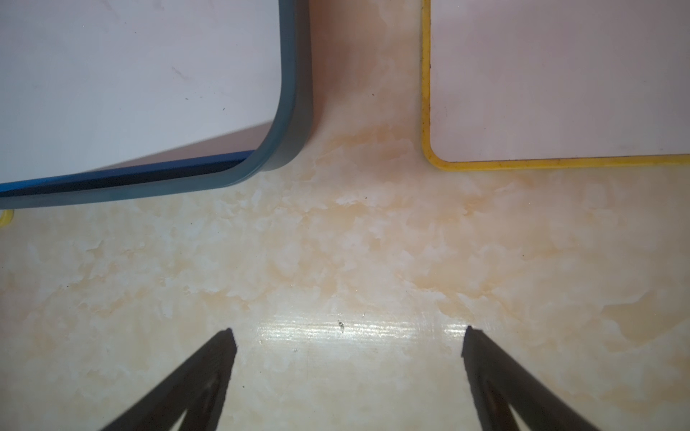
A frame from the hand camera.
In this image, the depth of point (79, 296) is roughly 26 centimeters.
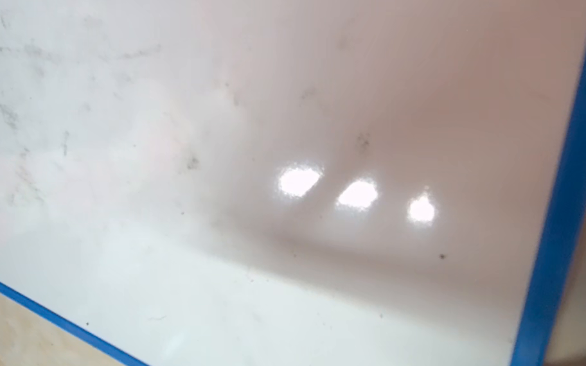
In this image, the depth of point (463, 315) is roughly 10 centimeters.
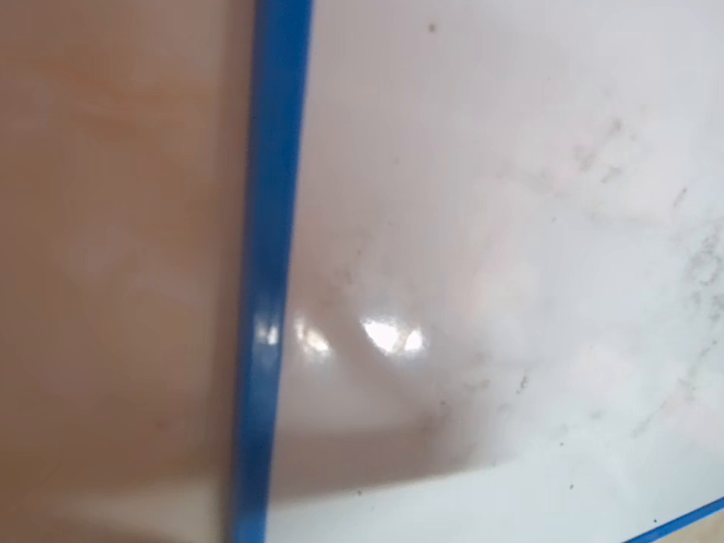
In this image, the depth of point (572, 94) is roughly 8 centimeters.
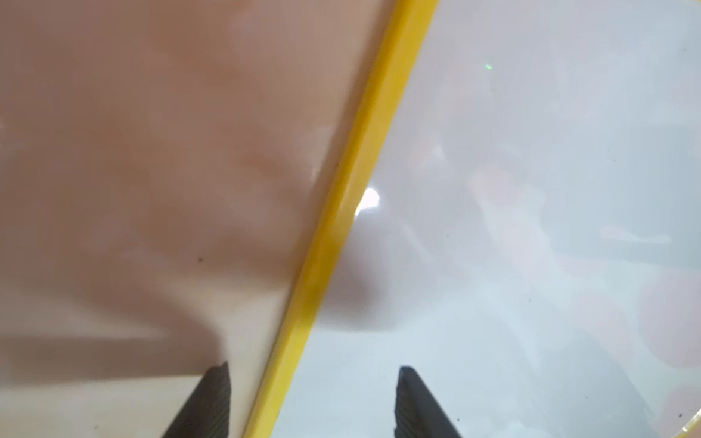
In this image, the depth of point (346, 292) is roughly 11 centimeters.
